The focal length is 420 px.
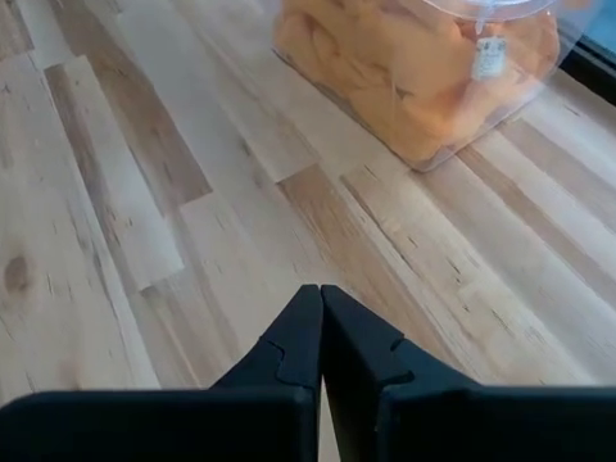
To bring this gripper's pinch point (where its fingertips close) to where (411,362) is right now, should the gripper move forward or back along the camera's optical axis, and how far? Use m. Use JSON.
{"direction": "back", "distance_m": 0.043}

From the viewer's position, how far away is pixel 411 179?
12.66 inches

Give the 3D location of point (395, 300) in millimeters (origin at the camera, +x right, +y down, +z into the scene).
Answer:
(56, 45, 273)

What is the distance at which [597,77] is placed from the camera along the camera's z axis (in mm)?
358

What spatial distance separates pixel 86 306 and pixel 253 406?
0.926 ft

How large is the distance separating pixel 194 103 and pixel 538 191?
29.0 centimetres

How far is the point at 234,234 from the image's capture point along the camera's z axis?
0.984 feet

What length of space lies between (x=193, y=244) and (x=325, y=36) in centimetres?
19.1

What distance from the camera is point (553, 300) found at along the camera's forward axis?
0.890 ft

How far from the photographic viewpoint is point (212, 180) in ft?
1.07

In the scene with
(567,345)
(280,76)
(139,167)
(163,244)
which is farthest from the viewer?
(280,76)

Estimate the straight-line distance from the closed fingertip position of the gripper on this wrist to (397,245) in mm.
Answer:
192

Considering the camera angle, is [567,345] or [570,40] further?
[570,40]

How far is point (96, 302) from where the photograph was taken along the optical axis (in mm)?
275

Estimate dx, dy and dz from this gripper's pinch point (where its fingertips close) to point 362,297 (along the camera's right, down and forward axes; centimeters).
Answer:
(3.1, 2.4, 16.5)

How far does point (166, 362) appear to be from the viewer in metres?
0.25

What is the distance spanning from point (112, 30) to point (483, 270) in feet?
1.41

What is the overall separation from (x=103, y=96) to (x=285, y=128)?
0.585ft

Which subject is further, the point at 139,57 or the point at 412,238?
the point at 139,57

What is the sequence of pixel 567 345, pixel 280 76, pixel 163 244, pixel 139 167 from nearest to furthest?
pixel 567 345 < pixel 163 244 < pixel 139 167 < pixel 280 76

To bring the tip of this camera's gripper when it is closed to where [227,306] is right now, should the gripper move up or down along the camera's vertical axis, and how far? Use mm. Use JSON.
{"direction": "down", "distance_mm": 31}

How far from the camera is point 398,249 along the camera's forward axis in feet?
0.96

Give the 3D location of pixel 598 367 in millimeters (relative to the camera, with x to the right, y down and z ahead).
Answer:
(169, 80, 250)

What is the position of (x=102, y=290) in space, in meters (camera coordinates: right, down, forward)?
(-0.142, 0.041, 0.279)

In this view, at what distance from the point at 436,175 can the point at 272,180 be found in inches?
4.95

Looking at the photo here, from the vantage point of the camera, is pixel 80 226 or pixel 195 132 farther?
pixel 195 132

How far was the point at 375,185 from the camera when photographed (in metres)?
0.32
